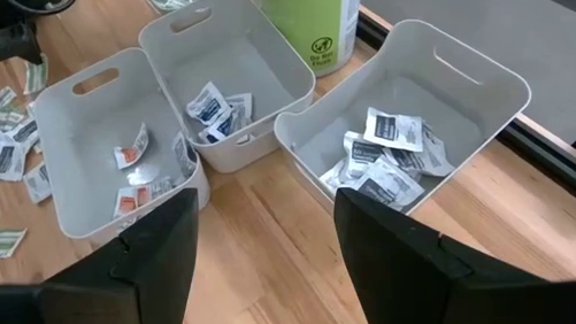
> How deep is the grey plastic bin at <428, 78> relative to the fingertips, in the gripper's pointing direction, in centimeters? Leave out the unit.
30.3
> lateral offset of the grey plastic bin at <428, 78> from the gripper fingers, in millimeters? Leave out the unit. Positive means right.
197
